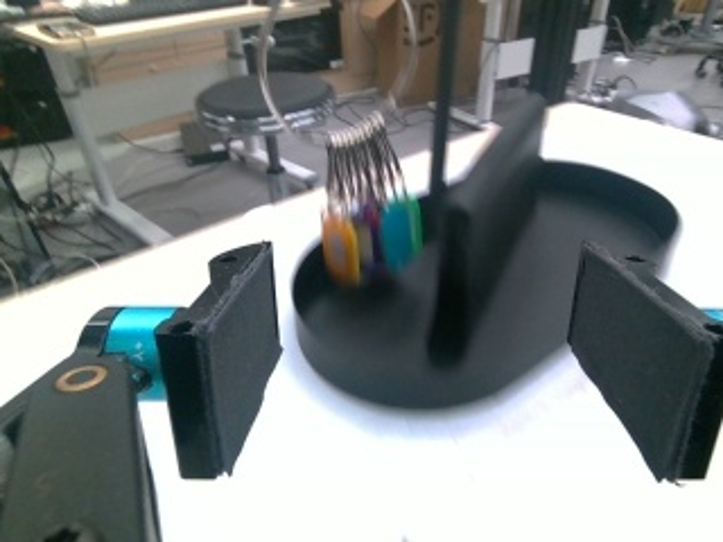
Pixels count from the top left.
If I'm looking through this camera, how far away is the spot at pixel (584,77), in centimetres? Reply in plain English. The z-distance from the camera to the spot at pixel (584,77) is 256 centimetres.
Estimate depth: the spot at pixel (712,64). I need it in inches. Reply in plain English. From where the picture was taken, the spot at pixel (712,64) is about 119 inches away.
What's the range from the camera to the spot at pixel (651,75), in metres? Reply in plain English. The spot at pixel (651,75) has a depth from the camera of 2.88 metres.
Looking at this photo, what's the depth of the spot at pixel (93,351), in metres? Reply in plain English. The z-distance from the camera to the spot at pixel (93,351) is 0.08 metres.
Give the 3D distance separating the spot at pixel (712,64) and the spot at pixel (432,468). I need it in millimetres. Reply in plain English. The 3D distance between the spot at pixel (712,64) and the spot at pixel (432,468) comes to 3860 millimetres.
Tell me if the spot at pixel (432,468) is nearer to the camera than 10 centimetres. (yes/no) No
